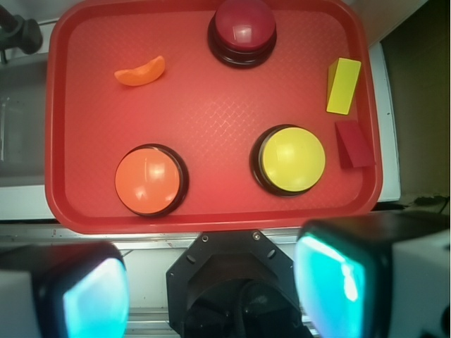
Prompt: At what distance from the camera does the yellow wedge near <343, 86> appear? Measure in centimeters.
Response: 28.4 cm

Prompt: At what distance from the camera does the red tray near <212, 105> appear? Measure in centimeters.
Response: 29.0 cm

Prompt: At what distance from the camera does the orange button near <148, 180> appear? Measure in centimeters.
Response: 24.6 cm

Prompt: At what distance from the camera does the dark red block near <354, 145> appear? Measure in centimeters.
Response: 28.2 cm

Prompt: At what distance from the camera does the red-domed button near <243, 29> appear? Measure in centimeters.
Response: 26.2 cm

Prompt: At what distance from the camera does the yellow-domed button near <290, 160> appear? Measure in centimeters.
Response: 25.0 cm

